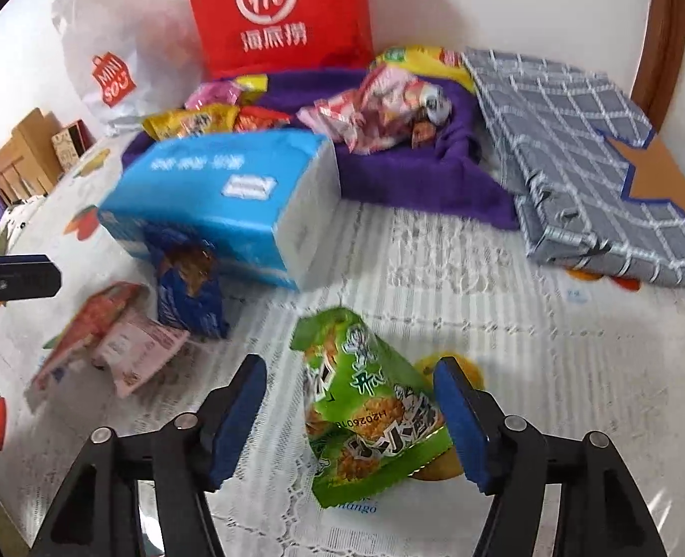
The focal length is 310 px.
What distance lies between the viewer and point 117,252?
0.706 ft

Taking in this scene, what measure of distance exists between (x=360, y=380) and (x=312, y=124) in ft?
0.77

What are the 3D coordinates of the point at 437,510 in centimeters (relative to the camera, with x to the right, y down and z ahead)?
(4.0, 9.8, 10.0)

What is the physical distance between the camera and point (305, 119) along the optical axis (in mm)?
258

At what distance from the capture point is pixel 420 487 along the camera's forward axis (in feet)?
0.35

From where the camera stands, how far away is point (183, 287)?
14.9 centimetres

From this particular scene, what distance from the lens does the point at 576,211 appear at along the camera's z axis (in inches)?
5.82

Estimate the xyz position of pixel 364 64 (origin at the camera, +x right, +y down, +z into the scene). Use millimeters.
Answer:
(26, -270, 322)

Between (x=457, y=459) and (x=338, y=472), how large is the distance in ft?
0.18

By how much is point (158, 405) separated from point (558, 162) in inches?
11.97

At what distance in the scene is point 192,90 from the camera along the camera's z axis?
1.227ft

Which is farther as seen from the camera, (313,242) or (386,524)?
(313,242)

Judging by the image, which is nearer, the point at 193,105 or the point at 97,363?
the point at 97,363

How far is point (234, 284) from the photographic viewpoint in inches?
7.19

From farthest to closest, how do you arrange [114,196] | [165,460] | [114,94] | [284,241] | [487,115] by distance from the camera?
[114,94], [487,115], [114,196], [284,241], [165,460]

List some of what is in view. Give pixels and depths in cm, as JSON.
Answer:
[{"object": "green triangular foil snack packet", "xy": [369, 407], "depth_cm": 9.6}, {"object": "dark blue snack pouch", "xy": [189, 291], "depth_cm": 15.0}]

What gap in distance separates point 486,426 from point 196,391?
0.454ft

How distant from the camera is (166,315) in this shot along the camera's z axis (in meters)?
0.16
